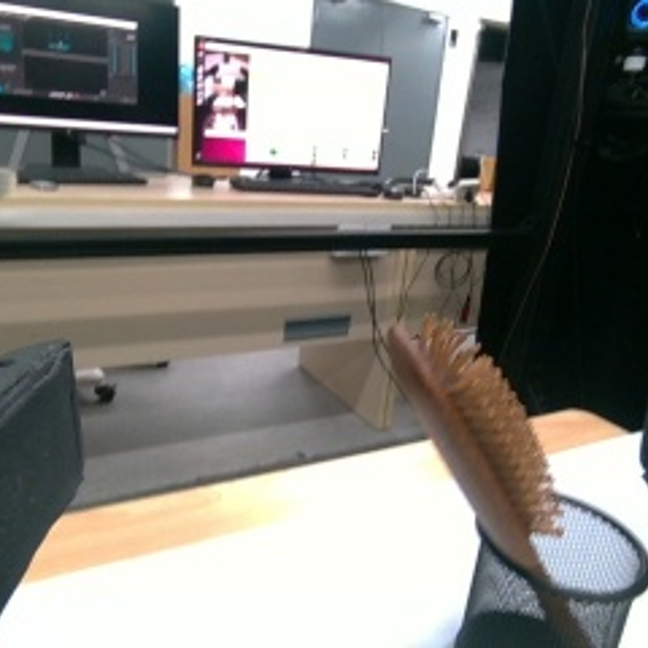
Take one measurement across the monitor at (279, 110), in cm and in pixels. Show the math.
Physical size ≈ 60.9 cm
Edge pixels: (193, 101), (384, 123)
Size in pixels = √((384 - 193)² + (123 - 101)²) = 192 px
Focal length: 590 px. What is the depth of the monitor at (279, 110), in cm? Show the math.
Distance = focal length · physical size / size in pixels = 590 · 60.9 / 192 = 187.1 cm
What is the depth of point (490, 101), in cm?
513.5
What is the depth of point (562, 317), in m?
1.54
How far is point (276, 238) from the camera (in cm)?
118.4
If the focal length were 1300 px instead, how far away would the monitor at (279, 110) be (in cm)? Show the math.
Distance = focal length · physical size / size in pixels = 1300 · 60.9 / 192 = 412.3 cm
